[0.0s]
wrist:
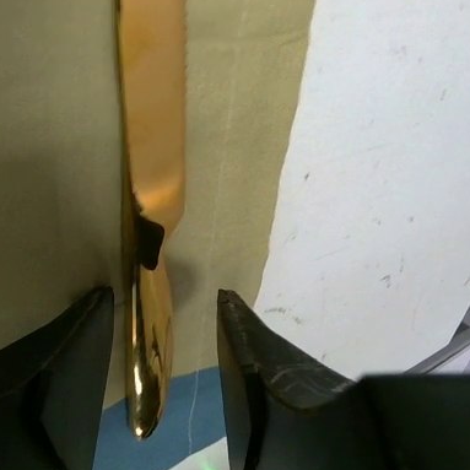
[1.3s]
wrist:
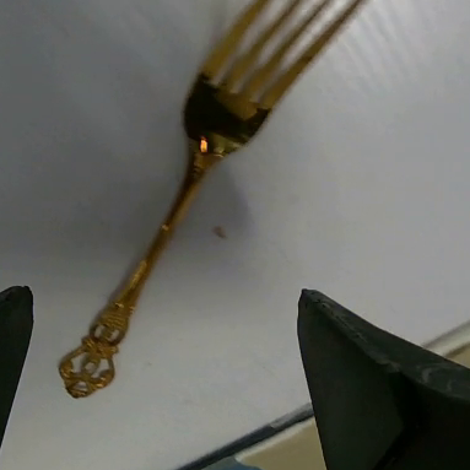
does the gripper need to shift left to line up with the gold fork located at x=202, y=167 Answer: nope
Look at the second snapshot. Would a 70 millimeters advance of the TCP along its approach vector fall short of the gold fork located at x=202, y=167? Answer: nope
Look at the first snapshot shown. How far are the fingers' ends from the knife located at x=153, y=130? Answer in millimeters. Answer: ~53 millimeters
